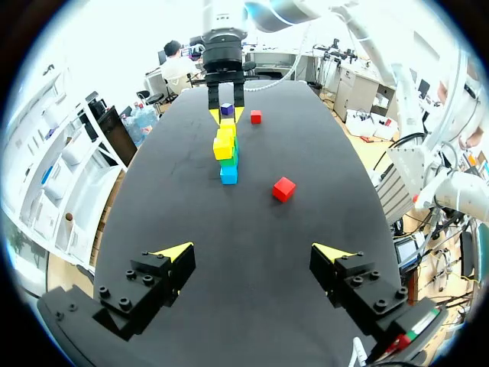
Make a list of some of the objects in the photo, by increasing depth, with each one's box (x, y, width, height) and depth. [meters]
yellow cube: [213, 138, 20, 23], 0.282 m
red cube: [272, 177, 24, 26], 0.292 m
yellow cube: [216, 128, 19, 20], 0.298 m
green cube: [219, 146, 19, 21], 0.311 m
blue cube: [220, 164, 18, 21], 0.318 m
yellow cube: [220, 119, 16, 19], 0.318 m
red cube: [251, 110, 10, 15], 0.448 m
purple cube: [221, 103, 13, 12], 0.493 m
plastic water bottle: [121, 115, 23, 32], 1.490 m
plastic water bottle: [136, 103, 21, 32], 1.636 m

